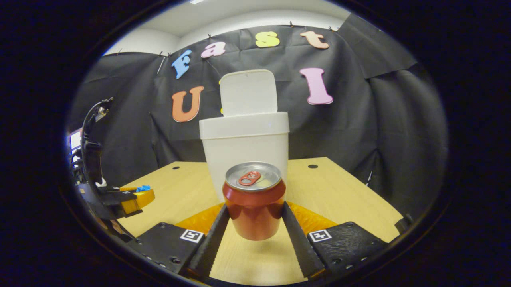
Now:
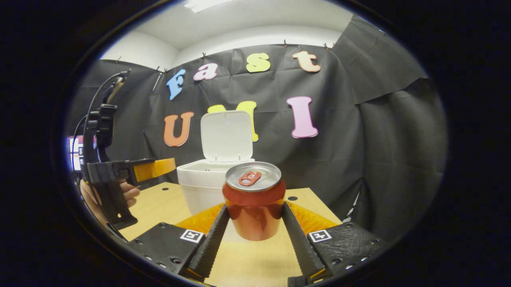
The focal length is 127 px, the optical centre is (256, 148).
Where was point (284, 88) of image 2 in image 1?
[295, 61]
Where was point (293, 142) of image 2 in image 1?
[309, 108]
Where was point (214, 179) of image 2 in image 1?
[249, 122]
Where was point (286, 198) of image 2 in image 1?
[307, 166]
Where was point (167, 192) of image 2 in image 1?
[179, 170]
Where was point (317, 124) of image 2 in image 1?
[331, 93]
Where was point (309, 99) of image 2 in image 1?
[321, 70]
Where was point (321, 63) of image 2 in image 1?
[329, 42]
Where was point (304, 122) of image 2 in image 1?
[319, 91]
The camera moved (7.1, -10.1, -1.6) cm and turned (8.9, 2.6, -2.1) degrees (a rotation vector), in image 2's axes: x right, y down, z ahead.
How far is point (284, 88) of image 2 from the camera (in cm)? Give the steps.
In image 1: (295, 61)
Lens distortion: too large to triangulate
Estimated depth: about 77.3 cm
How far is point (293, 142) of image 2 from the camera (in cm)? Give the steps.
In image 1: (309, 108)
Lens distortion: too large to triangulate
Estimated depth: about 74.2 cm
